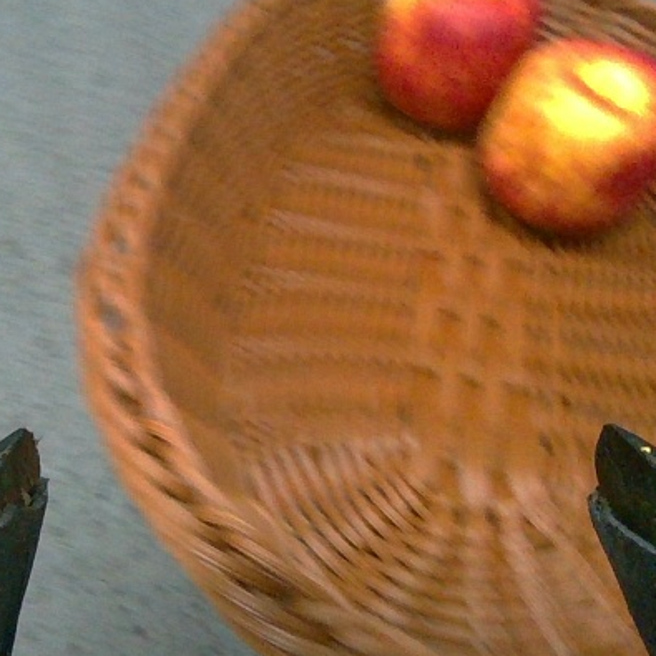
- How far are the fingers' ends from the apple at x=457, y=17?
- About 239 millimetres.
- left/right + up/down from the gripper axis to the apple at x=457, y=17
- Right by 81 millimetres and up by 33 millimetres.
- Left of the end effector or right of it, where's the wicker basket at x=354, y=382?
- Right.
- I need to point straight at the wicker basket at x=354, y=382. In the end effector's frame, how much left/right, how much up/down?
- Right by 30 millimetres and down by 74 millimetres.
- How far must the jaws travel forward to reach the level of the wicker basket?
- About 111 millimetres.
